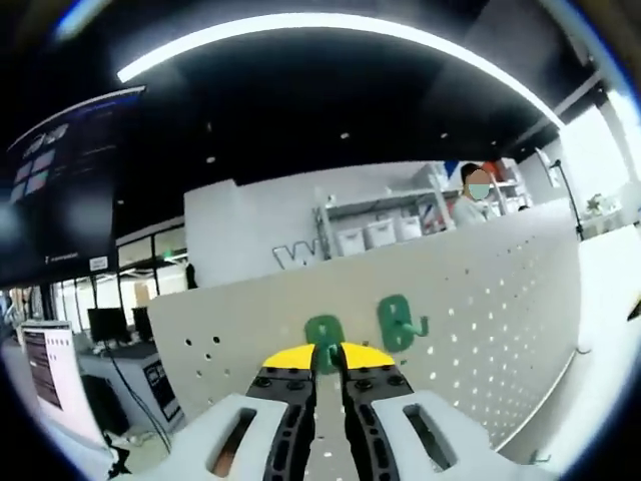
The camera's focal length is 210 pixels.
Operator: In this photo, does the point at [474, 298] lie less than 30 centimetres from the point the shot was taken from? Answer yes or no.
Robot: yes
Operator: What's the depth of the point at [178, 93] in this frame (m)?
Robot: 1.139 metres
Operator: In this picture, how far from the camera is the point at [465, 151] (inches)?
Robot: 115.1 inches
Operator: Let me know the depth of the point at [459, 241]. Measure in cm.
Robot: 15.6 centimetres
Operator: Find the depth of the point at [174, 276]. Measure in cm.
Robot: 296.0 centimetres
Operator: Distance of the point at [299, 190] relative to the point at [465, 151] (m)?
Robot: 3.005 metres
